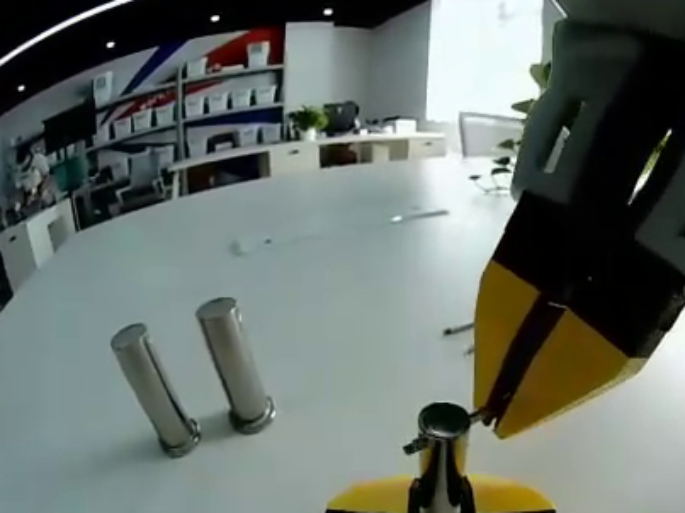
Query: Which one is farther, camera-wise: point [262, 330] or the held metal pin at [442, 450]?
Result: Point [262, 330].
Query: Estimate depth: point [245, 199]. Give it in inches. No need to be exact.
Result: Approximately 28 inches.
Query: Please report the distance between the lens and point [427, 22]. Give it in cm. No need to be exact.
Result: Approximately 388 centimetres.
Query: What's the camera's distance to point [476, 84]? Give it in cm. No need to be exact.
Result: Approximately 332 centimetres.
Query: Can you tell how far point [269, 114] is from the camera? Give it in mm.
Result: Approximately 4752 millimetres.
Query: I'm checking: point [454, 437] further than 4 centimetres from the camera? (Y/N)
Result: Y.
